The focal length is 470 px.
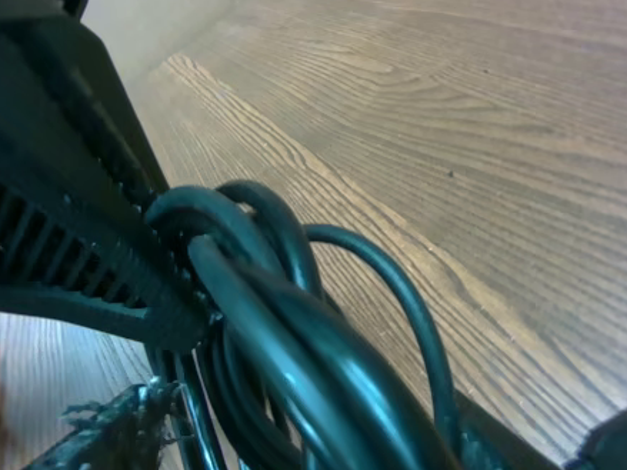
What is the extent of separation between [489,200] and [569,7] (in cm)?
22.5

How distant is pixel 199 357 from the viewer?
0.117m

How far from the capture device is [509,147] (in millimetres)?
331

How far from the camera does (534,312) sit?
24.8cm

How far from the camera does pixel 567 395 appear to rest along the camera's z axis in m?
0.217

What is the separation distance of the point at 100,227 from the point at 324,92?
1.401 feet

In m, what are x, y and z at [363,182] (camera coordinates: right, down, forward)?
(0.040, -0.042, 0.374)

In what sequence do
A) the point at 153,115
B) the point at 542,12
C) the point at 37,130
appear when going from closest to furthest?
the point at 37,130 → the point at 542,12 → the point at 153,115

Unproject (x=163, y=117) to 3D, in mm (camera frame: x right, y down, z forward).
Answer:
(-208, -162, 638)

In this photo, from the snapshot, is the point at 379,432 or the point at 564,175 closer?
the point at 379,432

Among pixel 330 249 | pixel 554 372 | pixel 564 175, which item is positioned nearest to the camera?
pixel 554 372

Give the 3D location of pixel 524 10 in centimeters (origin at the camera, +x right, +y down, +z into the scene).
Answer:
(19.4, -20.6, 42.9)

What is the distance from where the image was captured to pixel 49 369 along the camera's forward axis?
393 mm

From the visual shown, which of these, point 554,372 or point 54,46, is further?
point 554,372

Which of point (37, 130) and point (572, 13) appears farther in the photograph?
point (572, 13)

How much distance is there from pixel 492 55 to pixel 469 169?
140 millimetres

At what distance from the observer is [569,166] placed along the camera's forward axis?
0.980 feet

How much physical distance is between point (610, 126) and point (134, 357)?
376 mm

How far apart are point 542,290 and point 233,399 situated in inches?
7.93

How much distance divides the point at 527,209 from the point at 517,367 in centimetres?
10.6

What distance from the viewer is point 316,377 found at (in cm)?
6.6

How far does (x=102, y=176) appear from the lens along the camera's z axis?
0.318 feet

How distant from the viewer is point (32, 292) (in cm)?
10.6
